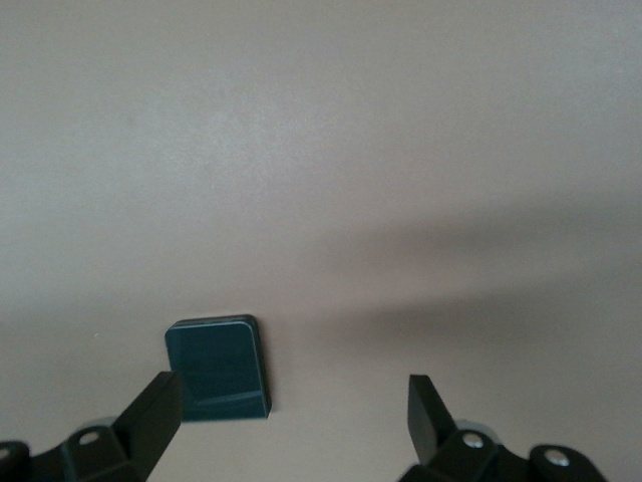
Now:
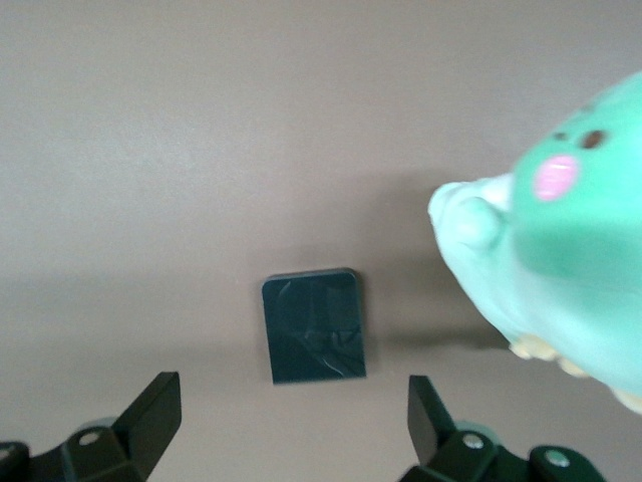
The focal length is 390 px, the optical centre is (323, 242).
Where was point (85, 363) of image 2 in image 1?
[457, 271]
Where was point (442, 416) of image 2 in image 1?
on the gripper
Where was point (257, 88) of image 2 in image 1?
out of view
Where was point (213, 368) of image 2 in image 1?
[607, 255]
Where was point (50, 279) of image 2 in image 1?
[414, 183]
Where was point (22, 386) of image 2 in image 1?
[385, 307]
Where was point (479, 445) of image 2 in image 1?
on the gripper
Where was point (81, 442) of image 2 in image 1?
on the gripper
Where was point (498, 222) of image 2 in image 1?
out of view
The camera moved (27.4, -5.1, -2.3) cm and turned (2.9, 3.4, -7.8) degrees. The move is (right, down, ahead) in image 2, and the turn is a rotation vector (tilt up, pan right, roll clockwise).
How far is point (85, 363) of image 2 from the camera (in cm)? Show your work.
In image 1: (457, 271)
Lens distortion: small
Corrected for the turn = (457, 271) rotated by (-2.9, -3.4, 7.8) degrees = (426, 306)
Disparity in x = 426 - 85 = 341 px
Pixels from centre = 426 - 323 = 103 px
Depth = (focal length * move right - pixels from centre * move ahead) / disparity = (390 * 27.4 - 103 * (-2.3)) / 341 = (10686 - (-236.9)) / 341 = 10922.9 / 341 = 32.0 cm
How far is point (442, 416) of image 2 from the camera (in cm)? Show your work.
In image 1: it moves with the camera, so can't triangulate
Depth ≈ 11.7 cm
